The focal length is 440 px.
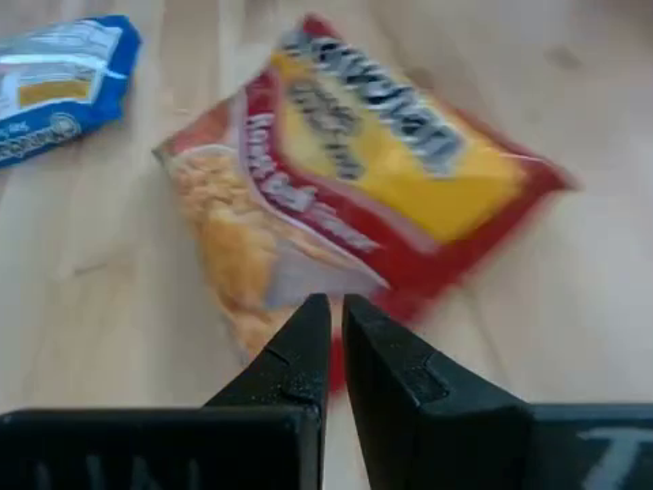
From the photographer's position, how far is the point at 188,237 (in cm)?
19.7

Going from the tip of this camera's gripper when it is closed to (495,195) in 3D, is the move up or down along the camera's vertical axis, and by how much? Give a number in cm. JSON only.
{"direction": "up", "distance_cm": 3.3}

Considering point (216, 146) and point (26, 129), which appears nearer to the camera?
point (216, 146)

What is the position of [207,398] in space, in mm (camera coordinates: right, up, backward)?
(-43, -55, -156)

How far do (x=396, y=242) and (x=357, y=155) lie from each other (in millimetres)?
32

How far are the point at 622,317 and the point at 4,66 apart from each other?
1.075 ft

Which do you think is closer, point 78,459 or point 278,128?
point 78,459

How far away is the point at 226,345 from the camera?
166mm

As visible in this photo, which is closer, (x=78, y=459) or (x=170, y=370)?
(x=78, y=459)

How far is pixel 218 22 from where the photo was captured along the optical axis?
29.3 cm

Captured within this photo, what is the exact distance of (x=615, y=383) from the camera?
13.7 cm

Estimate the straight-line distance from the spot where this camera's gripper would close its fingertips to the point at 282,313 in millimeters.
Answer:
42

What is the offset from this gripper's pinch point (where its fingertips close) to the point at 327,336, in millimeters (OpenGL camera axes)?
(-4, 1, 28)

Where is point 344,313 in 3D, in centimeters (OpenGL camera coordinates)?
(0.4, -1.5, -9.9)

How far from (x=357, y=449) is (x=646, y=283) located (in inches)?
4.33

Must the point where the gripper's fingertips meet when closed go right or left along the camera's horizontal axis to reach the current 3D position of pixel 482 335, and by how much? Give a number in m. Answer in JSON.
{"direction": "right", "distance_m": 0.048}

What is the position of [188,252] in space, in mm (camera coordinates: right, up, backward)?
(-61, -3, -193)

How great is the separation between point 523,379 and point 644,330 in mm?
41

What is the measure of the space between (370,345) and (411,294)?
64mm

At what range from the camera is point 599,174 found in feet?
0.583

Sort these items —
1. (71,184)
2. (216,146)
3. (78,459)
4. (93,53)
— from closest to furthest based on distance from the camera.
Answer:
(78,459), (216,146), (71,184), (93,53)

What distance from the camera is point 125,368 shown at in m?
0.168

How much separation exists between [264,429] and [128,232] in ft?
0.638

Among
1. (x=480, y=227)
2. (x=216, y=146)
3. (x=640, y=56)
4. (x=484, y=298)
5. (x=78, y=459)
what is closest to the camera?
(x=78, y=459)

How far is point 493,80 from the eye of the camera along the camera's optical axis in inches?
8.49

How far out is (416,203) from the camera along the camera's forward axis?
137mm

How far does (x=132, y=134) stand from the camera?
24.5cm
